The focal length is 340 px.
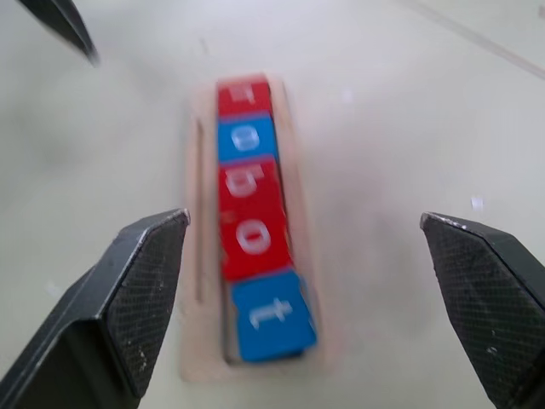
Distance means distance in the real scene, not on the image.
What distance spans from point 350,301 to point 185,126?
127 mm

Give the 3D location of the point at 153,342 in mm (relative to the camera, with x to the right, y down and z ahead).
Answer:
(-25, 30, 73)

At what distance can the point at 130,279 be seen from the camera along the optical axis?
0.064 meters

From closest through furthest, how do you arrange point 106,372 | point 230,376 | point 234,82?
point 106,372, point 230,376, point 234,82

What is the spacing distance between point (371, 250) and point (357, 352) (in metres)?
0.040

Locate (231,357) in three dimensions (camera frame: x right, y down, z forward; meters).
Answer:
(-0.014, 0.057, 0.125)

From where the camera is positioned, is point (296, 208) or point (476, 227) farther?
point (296, 208)

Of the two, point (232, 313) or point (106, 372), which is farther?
point (232, 313)

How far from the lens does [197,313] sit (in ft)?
0.441

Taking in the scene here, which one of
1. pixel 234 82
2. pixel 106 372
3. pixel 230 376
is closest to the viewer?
pixel 106 372

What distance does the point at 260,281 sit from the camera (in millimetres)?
132

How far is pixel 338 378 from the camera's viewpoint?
0.379 ft

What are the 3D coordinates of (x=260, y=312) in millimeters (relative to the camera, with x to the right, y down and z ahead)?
(-3, 41, 126)

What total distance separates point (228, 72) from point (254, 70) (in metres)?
0.016

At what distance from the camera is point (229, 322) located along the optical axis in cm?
13.1

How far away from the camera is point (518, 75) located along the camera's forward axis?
0.178 m

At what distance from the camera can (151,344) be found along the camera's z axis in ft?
0.236

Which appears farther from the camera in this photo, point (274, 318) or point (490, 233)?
point (274, 318)

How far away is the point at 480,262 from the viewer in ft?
0.240

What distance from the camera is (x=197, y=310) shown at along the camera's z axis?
135 millimetres

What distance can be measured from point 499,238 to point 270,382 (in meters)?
0.088

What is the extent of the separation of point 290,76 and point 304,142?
0.051 metres

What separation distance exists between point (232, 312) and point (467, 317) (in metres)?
0.084
